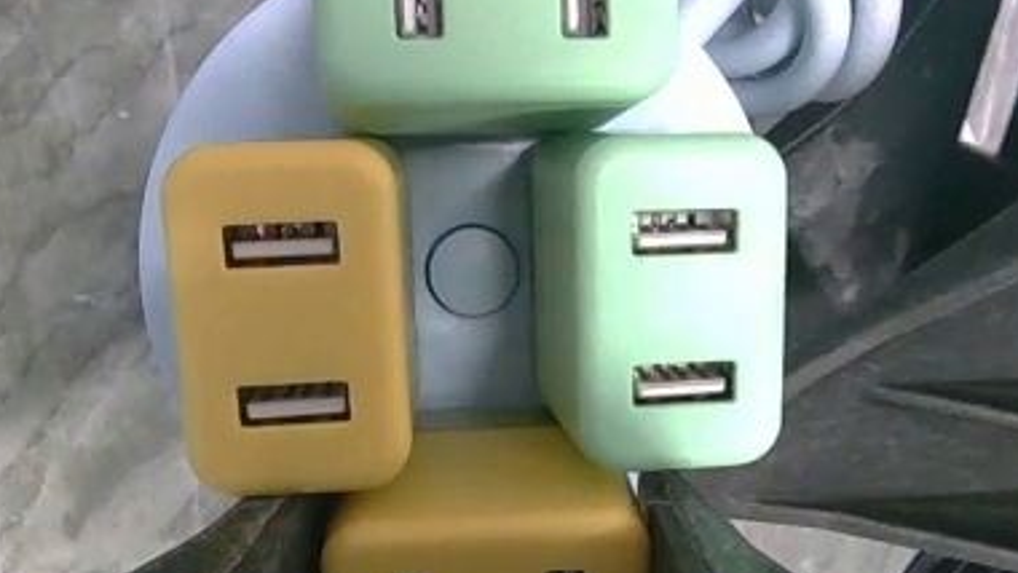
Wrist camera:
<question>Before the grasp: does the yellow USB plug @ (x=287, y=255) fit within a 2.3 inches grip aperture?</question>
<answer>Yes</answer>
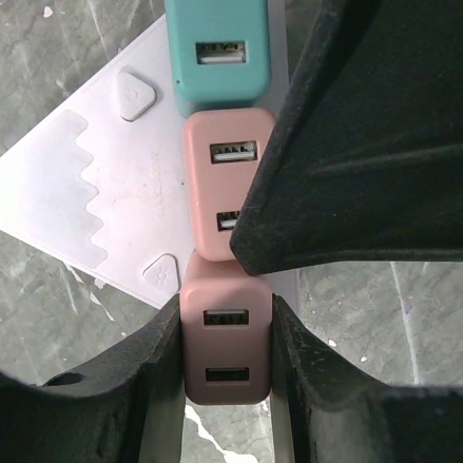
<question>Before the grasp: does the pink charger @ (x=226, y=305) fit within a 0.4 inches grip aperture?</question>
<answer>No</answer>
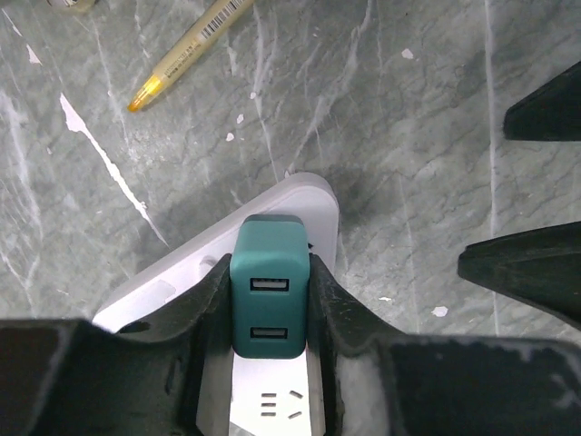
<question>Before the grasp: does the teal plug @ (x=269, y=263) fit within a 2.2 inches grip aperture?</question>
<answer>Yes</answer>
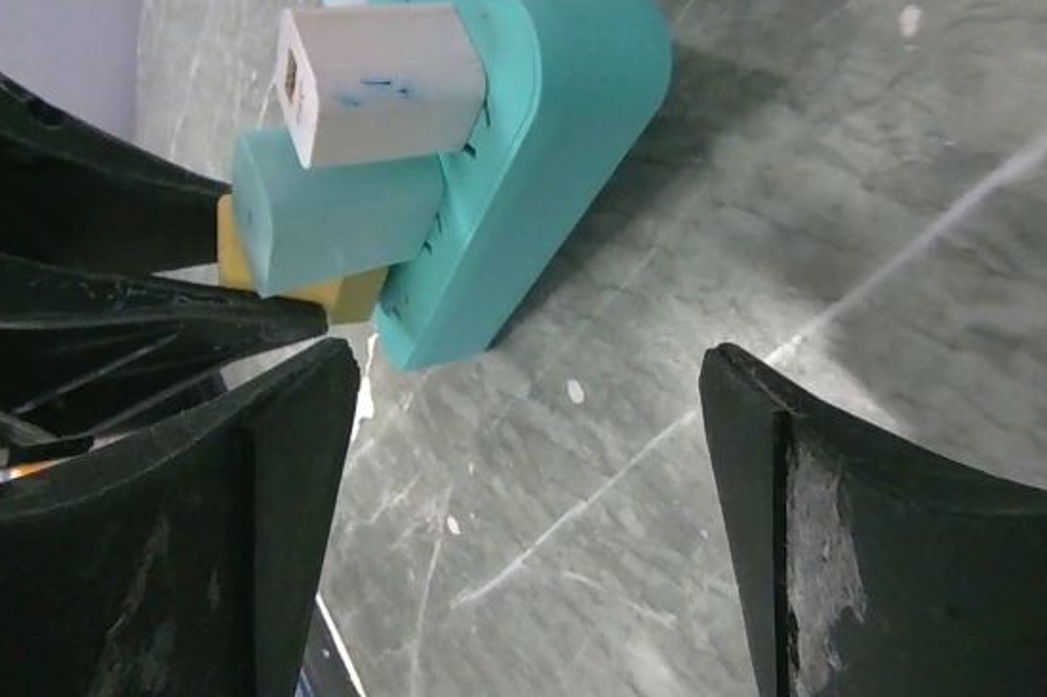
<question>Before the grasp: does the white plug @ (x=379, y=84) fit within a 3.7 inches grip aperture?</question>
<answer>Yes</answer>
